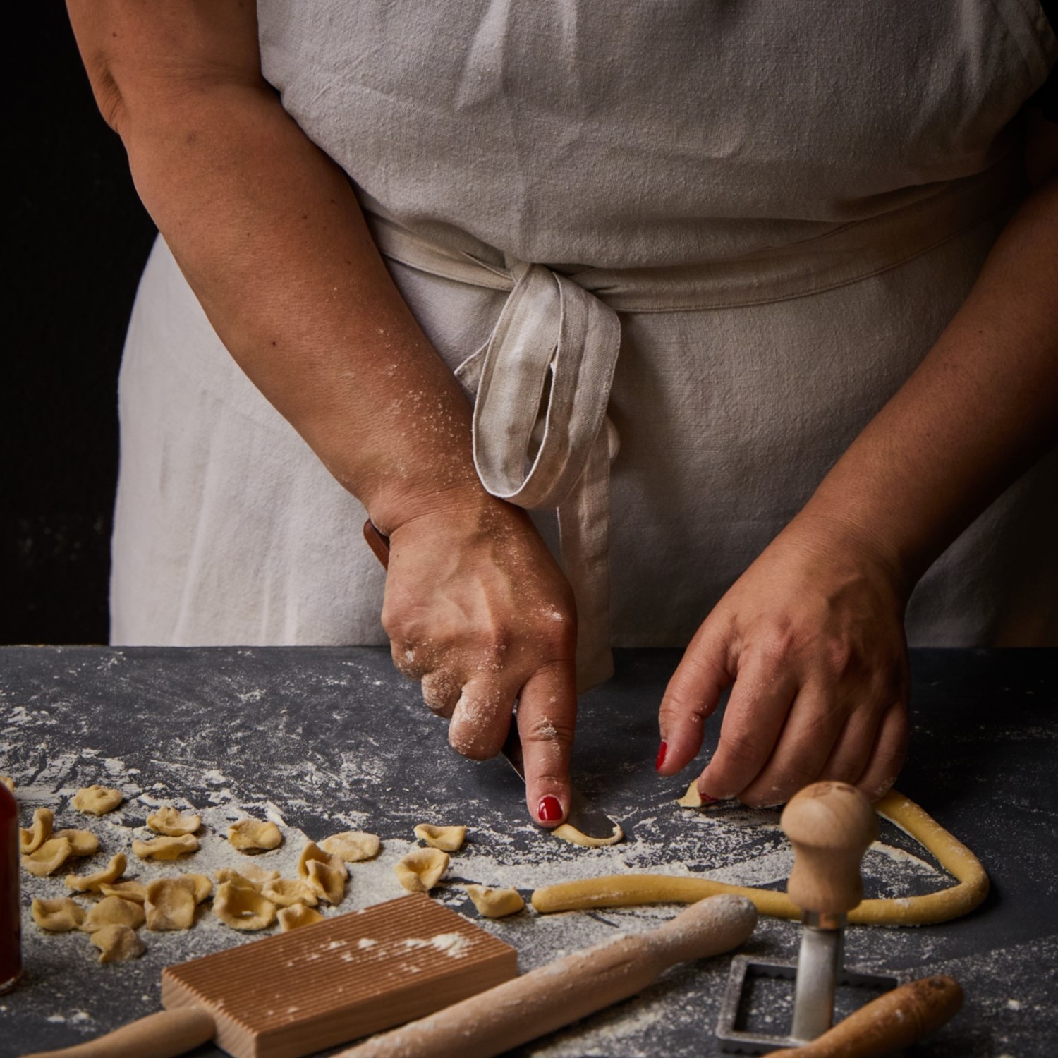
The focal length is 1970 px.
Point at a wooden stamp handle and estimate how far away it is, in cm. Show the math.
Pixel: (829, 846)
Edge pixels: (823, 914), (833, 782)
Apparent size = √((833 - 823)² + (914 - 782)²) = 132 px
Physical size ≈ 5.6 cm
Depth = focal length · physical size / apparent size = 1970 · 5.6 / 132 = 83.6 cm
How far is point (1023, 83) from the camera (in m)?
1.152
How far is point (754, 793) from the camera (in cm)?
106.4
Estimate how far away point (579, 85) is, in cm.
111.4
